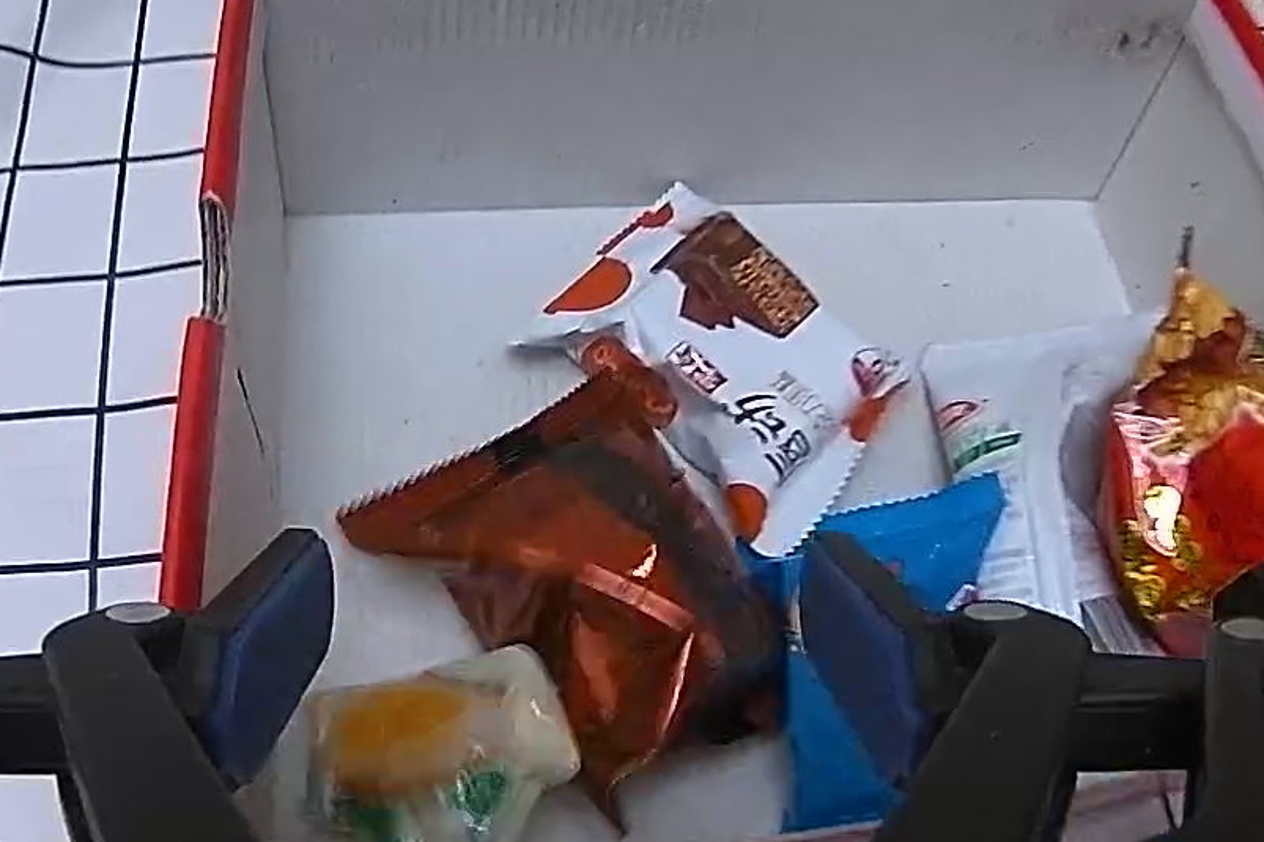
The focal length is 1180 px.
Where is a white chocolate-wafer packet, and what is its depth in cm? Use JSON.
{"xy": [740, 358], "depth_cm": 29.3}
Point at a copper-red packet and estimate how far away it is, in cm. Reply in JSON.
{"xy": [583, 562], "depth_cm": 23.9}
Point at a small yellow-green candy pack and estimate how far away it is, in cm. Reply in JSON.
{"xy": [433, 743], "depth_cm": 22.1}
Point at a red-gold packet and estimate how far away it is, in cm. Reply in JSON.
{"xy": [1228, 468], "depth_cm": 23.4}
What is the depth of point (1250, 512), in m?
0.23
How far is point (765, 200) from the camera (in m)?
0.36
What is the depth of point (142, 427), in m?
0.30
